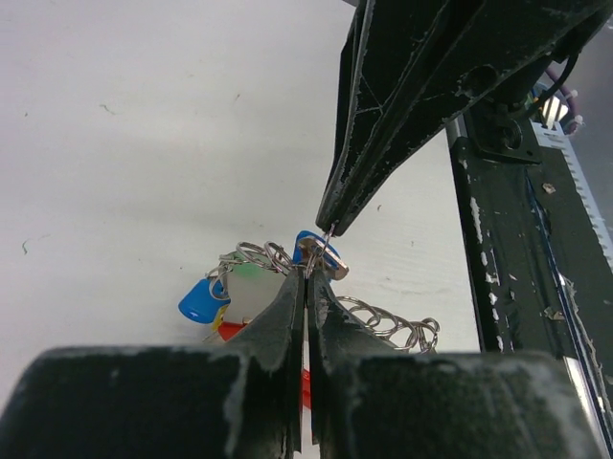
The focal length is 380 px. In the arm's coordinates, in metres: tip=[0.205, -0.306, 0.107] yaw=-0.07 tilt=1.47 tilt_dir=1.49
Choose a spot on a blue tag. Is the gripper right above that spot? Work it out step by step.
Blue tag: pixel (198, 306)
Going straight down, the gripper lands at: (289, 347)
Gap right in the image ≈ -0.052 m
Gap up in the image ≈ 0.012 m
Image right, in the arm's axes = (cos(yaw), sin(yaw)) = (cos(-0.07), sin(-0.07)) = (0.998, -0.070)
Image up, in the arm's axes = (-sin(yaw), cos(yaw)) = (0.070, 0.998)
Move = gap right × image right + gap up × image up = -0.052 × (0.998, -0.070) + 0.012 × (0.070, 0.998) = (-0.051, 0.016) m
New position = tip + move = (0.205, -0.306) + (-0.051, 0.016) = (0.154, -0.290) m
Length of the move = √((-0.051)² + 0.016²) = 0.053 m
Lined up (within 0.02 m)? 0.053 ≥ 0.02, so no
